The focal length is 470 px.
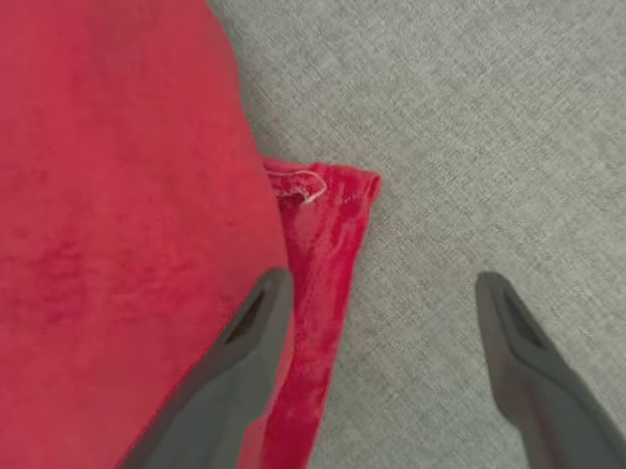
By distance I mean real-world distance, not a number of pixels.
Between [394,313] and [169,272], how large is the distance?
0.241ft

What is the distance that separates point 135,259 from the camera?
114 mm

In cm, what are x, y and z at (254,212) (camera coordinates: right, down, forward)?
(-1.5, -0.6, 12.5)

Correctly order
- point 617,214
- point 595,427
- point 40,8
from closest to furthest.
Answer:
point 595,427 → point 40,8 → point 617,214

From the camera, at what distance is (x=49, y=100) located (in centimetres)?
10.8

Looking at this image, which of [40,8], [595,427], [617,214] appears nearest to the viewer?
[595,427]

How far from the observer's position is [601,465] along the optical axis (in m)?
0.058

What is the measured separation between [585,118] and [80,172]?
150 millimetres

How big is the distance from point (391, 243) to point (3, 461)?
124mm

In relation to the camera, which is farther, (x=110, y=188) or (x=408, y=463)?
(x=408, y=463)

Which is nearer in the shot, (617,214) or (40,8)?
(40,8)

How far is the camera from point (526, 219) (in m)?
0.147

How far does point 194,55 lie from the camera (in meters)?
0.125

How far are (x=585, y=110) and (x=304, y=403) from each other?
133 millimetres

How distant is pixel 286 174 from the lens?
146mm

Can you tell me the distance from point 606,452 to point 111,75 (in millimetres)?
122

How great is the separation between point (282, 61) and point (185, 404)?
12.0cm

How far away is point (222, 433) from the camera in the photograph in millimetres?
72

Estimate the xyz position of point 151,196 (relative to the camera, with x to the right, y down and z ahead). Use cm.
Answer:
(-3.8, -0.9, 11.4)

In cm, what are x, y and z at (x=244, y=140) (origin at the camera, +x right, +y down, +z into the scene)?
(-1.8, -2.5, 12.8)

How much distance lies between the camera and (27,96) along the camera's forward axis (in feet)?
0.352

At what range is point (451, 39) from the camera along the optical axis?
152 mm
